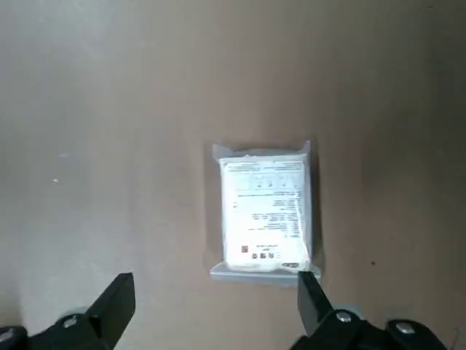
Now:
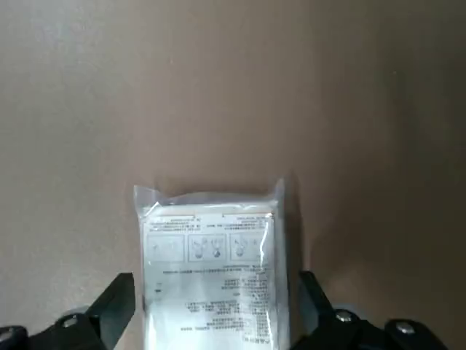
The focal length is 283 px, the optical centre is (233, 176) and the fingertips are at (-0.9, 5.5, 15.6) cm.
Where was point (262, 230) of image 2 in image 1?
[298, 170]
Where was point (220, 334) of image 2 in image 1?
[272, 232]
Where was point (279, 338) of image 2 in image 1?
[306, 236]
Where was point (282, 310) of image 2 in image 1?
[308, 219]
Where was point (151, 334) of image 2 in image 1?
[227, 235]
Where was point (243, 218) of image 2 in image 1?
[286, 163]
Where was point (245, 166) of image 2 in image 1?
[284, 131]
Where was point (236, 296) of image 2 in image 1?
[281, 210]
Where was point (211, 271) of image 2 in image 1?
[266, 195]
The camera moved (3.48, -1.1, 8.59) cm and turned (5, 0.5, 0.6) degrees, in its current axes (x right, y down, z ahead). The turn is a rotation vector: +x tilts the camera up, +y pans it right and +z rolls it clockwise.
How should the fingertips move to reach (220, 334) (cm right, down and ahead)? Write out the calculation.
Same point in image 1: (272, 232)
Lens distortion: small
With the camera's turn undone = (272, 232) rotated by (-5, -0.5, -0.6) degrees = (271, 258)
Shift in y = 258 - 334 = -76 px
Pixels from centre = 258 - 176 = 82 px
Depth = (focal length × move down - pixels from centre × move ahead) / shift = (283 × (-1.1) - 82 × 8.59) / (-76) = (-311.3 - 704.38) / (-76) = -1015.68 / (-76) = 13.4 cm
Right of the camera = (x - centre x) × depth / focal length = (220 - 233) × 13.4 / 283 = -0.6 cm
Down from the camera = (y - centre y) × depth / focal length = (334 - 176) × 13.4 / 283 = 7.5 cm
From the fingertips = (right, down, depth) - fingertips = (-0.6, 7.5, 13.4) - (-0.9, 5.5, 15.6) = (0.3, 2.0, -2.2) cm
Between the fingers? no
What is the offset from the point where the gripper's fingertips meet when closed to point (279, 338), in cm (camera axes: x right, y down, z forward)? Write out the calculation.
Same point in image 1: (306, 236)
Lens distortion: small
With the camera's turn undone = (306, 236) rotated by (-5, -0.5, -0.6) degrees = (306, 261)
Shift in y = 261 - 338 = -77 px
Pixels from centre = 261 - 176 = 85 px
Depth = (focal length × move down - pixels from centre × move ahead) / shift = (283 × (-1.1) - 85 × 8.59) / (-77) = (-311.3 - 730.15) / (-77) = -1041.45 / (-77) = 13.5 cm
Right of the camera = (x - centre x) × depth / focal length = (279 - 233) × 13.5 / 283 = 2.2 cm
Down from the camera = (y - centre y) × depth / focal length = (338 - 176) × 13.5 / 283 = 7.7 cm
From the fingertips = (right, down, depth) - fingertips = (2.2, 7.7, 13.5) - (-0.9, 5.5, 15.6) = (3.1, 2.2, -2.1) cm
Between the fingers? no
